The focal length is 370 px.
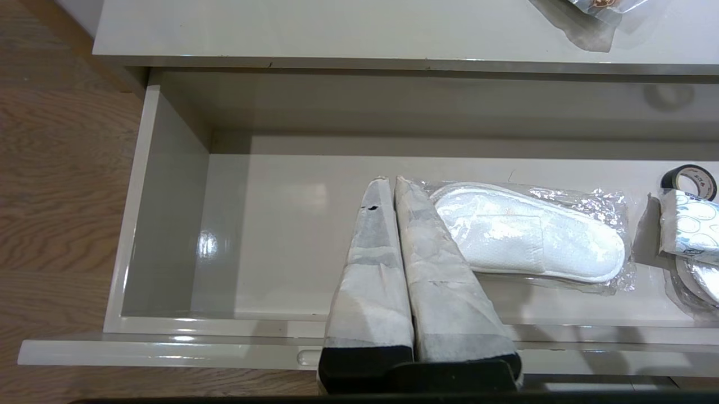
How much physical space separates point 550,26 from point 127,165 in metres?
1.03

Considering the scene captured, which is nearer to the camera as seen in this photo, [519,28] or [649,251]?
[519,28]

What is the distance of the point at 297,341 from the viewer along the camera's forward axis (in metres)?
0.33

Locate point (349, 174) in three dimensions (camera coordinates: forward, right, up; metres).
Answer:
(0.556, -0.019, 0.049)

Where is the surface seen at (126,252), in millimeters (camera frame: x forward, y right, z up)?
(373, -243, -47)

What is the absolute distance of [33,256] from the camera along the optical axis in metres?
0.92

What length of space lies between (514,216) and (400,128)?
0.20 meters

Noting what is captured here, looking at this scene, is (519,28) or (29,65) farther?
(29,65)

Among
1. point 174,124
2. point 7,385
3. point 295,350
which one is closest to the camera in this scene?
point 295,350

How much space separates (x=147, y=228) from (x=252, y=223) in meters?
0.15

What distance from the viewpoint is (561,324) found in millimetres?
503

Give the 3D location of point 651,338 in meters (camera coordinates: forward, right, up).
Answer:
(0.353, 0.282, -0.128)

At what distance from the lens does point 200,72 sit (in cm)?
39.9

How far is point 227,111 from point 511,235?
421mm

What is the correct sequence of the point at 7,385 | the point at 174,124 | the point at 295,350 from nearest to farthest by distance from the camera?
1. the point at 295,350
2. the point at 174,124
3. the point at 7,385

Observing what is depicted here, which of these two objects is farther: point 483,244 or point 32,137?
point 32,137

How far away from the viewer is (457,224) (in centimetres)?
48.8

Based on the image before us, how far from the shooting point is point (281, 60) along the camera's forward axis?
0.37 m

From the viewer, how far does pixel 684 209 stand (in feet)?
1.61

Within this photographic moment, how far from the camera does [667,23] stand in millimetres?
379

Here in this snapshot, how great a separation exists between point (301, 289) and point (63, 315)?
767 millimetres

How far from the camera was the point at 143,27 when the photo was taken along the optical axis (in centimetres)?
36.6

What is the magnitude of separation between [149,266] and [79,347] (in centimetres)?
12.1
